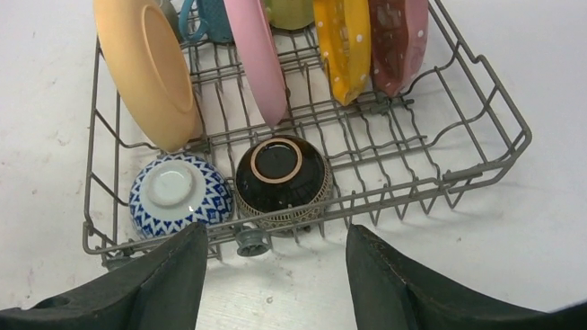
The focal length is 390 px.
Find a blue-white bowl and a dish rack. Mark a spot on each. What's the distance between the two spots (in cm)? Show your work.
Blue-white bowl: pixel (181, 194), depth ≈ 39.5 cm
Dish rack: pixel (419, 147), depth ≈ 46.6 cm
Offset across the image ≈ 27.2 cm
Depth offset = 46.6 − 39.5 = 7.1 cm
Straight-line distance = √(offset across the image² + depth offset²) = √(27.2² + 7.1²) = 28.1 cm
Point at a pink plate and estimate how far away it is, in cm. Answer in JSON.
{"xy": [245, 8], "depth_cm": 35.2}
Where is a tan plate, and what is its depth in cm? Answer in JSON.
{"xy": [142, 52], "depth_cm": 36.9}
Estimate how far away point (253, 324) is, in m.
0.39
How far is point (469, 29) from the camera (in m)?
0.56
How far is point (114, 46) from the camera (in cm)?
35.1
